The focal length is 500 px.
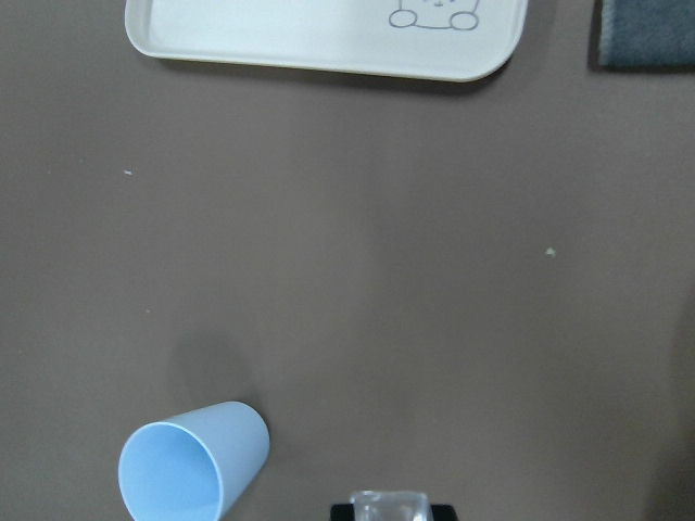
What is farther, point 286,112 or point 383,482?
point 286,112

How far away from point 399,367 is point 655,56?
243mm

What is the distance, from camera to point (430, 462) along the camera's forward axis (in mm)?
339

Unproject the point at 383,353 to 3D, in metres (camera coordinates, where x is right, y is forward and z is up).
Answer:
(0.024, 0.349, -0.065)

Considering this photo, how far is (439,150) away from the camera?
1.100 feet

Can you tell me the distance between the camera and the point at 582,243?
1.008 ft

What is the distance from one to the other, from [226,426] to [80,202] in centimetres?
24.2

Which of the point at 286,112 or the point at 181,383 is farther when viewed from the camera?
the point at 181,383

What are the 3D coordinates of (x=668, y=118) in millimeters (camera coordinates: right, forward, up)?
(186, 292, 82)

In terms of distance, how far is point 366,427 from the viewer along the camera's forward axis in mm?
353

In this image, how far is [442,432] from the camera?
13.22 inches

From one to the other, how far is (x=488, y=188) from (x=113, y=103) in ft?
1.040

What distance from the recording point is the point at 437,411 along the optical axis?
337mm

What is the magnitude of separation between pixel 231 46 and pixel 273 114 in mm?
65

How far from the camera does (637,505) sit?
0.298 meters

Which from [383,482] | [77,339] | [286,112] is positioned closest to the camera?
[383,482]

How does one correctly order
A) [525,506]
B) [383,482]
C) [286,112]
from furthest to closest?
[286,112] → [383,482] → [525,506]

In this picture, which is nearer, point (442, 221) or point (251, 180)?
point (442, 221)

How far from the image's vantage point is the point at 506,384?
32.2cm

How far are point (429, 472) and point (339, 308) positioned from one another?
12.6 centimetres

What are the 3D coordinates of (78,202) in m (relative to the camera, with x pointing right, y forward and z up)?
(-0.235, 0.437, 0.050)

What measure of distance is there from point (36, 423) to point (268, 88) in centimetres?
36.7

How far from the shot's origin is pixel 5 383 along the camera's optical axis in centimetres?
46.8
